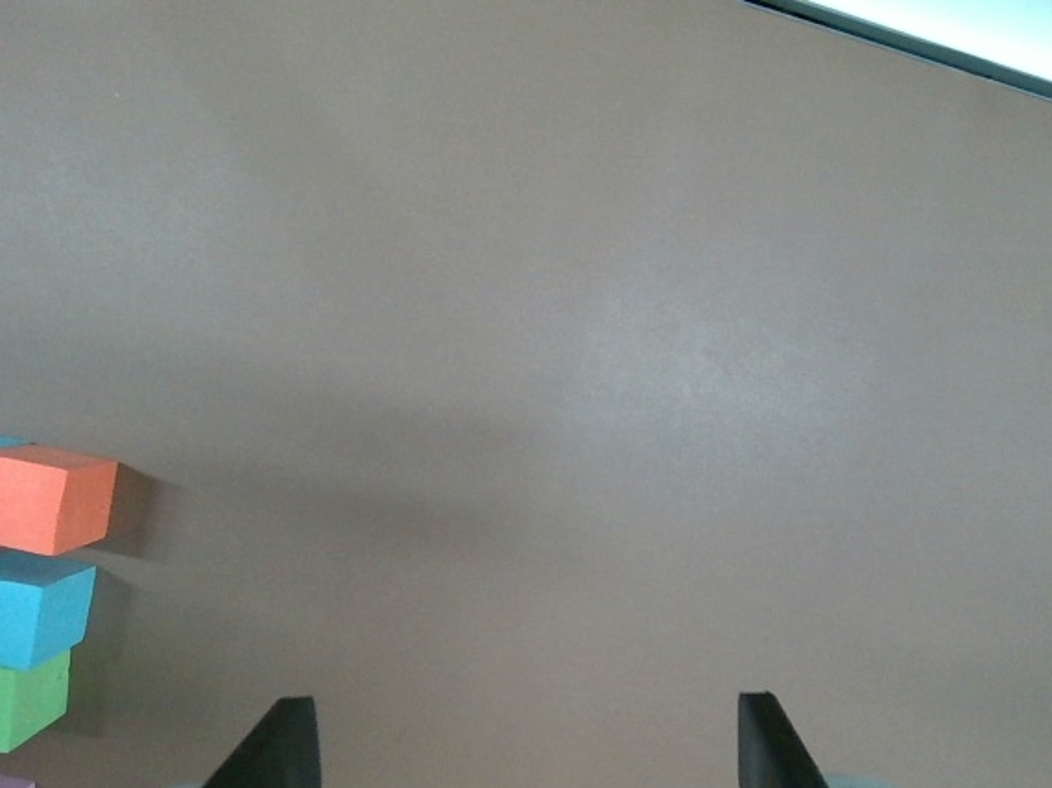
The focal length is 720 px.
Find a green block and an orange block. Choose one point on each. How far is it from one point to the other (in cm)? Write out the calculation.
Green block: pixel (24, 702), depth: about 49.3 cm
Orange block: pixel (45, 497), depth: about 46.5 cm
Offset in the image plane: about 14.9 cm
Depth offset = 49.3 - 46.5 = 2.8 cm
Distance = sqrt(offset in the image plane^2 + depth offset^2) = sqrt(14.9^2 + 2.8^2) = 15.2 cm
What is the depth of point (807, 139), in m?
0.532
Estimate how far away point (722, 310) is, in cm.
53.9
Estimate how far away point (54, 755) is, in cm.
54.3
